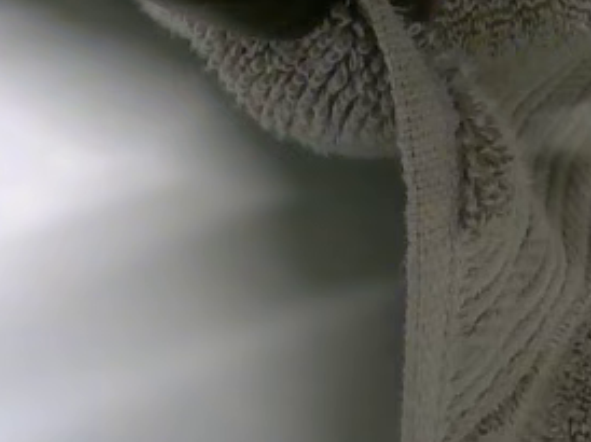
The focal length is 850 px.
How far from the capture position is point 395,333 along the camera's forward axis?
0.17m

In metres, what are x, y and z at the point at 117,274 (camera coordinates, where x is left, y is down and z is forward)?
(0.033, 0.010, 0.167)

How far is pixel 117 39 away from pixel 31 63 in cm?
2.0

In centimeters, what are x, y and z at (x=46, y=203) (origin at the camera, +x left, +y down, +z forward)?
(4.8, -0.4, 17.2)

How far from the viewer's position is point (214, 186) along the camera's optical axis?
183 millimetres

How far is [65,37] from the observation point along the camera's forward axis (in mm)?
196

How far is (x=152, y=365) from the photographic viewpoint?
158 mm

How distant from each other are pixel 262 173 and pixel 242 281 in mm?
27

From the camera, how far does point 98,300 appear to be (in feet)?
0.54

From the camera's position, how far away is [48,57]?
0.19 metres

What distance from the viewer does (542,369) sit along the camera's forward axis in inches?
6.50

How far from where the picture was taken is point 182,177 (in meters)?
0.18

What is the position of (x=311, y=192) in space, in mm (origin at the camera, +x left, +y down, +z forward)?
(-4, -6, 188)

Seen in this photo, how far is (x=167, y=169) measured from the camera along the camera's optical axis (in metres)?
0.18

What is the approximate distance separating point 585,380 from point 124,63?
121 millimetres
